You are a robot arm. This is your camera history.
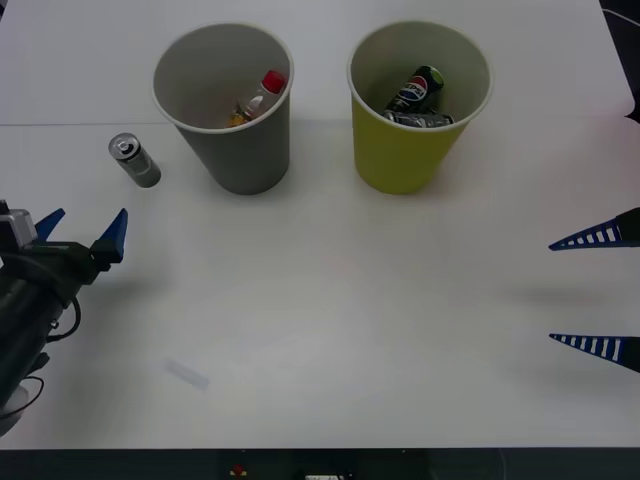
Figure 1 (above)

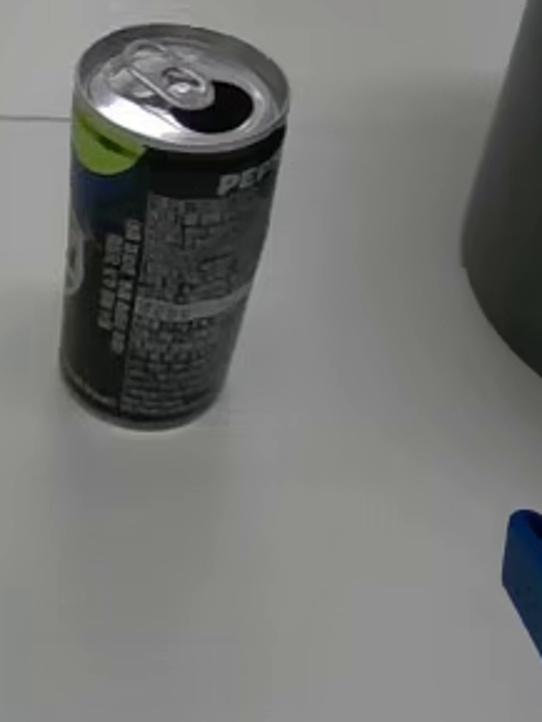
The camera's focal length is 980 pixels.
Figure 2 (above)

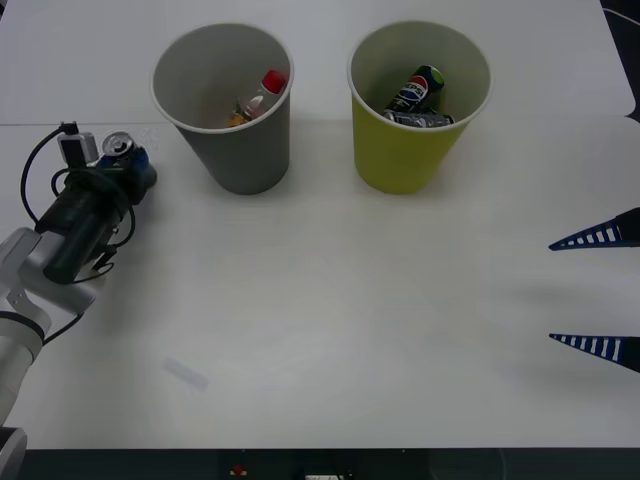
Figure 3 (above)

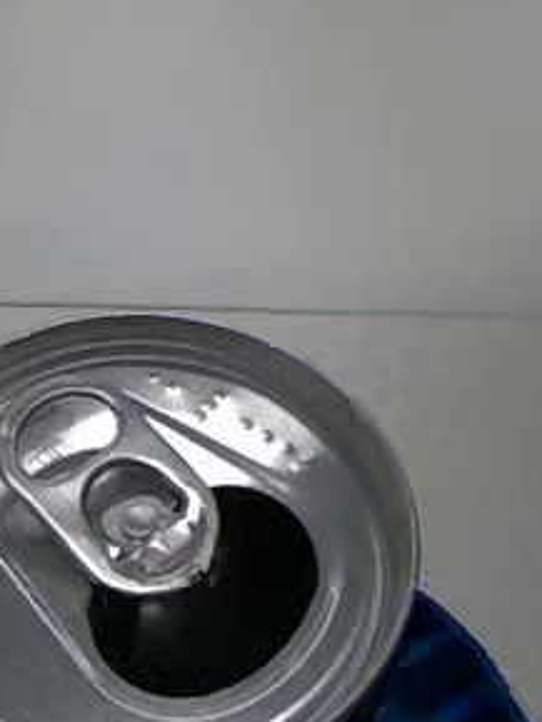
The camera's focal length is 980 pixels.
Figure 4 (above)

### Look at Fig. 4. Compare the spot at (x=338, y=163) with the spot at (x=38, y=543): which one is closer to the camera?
spot at (x=38, y=543)

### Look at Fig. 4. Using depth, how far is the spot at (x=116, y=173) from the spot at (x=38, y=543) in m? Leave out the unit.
0.200

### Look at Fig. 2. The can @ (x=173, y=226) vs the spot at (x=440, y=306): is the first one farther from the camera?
No

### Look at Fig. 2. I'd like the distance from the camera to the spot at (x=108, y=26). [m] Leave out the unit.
0.432

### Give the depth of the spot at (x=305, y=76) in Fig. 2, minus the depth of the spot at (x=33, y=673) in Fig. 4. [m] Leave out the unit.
0.332

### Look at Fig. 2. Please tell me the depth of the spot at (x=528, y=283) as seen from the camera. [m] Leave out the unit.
0.324

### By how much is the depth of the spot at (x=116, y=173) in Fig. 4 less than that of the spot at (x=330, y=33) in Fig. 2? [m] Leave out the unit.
0.168

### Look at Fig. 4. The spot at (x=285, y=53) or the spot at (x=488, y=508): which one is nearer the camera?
spot at (x=488, y=508)

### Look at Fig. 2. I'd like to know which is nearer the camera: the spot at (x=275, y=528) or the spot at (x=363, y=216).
spot at (x=275, y=528)

